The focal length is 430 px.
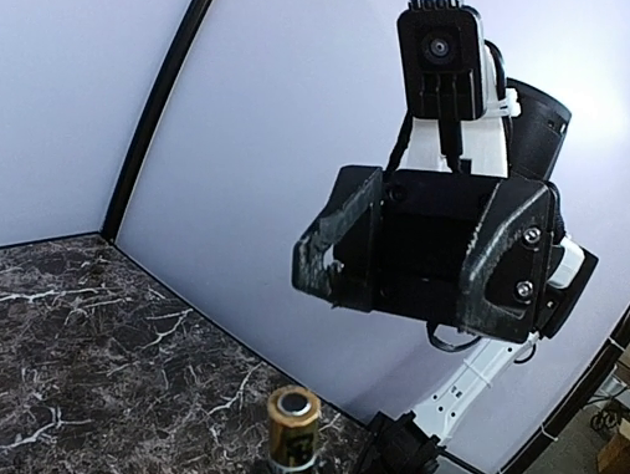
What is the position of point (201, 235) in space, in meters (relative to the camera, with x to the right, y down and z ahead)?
(-0.238, -0.003, 0.879)

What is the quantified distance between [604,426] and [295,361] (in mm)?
4147

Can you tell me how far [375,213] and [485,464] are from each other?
2.486ft

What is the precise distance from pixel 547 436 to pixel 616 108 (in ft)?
1.913

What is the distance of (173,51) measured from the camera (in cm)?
82.7

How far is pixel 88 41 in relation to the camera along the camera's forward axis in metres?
0.635

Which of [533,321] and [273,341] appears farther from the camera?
[273,341]

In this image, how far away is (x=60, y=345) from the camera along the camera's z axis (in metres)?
0.525

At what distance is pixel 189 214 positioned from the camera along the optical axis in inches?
34.91

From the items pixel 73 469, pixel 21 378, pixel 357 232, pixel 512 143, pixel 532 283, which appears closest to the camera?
pixel 532 283

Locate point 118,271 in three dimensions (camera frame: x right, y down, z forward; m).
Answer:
(-0.390, 0.068, 0.786)

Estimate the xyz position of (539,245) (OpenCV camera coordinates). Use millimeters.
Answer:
(93, 3, 161)

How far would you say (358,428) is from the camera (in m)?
0.699

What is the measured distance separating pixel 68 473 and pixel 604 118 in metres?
0.907

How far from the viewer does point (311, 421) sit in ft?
0.257

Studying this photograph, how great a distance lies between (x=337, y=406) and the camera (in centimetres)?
81.3

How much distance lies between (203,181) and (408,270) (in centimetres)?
73.4

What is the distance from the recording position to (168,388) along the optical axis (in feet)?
1.874

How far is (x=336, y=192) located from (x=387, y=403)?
70.4 cm

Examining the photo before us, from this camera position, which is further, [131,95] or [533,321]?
[131,95]

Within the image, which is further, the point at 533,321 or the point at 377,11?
the point at 377,11

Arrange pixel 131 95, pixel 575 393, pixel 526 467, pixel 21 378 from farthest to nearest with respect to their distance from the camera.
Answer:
pixel 131 95 → pixel 526 467 → pixel 575 393 → pixel 21 378

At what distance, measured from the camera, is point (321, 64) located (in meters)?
0.749
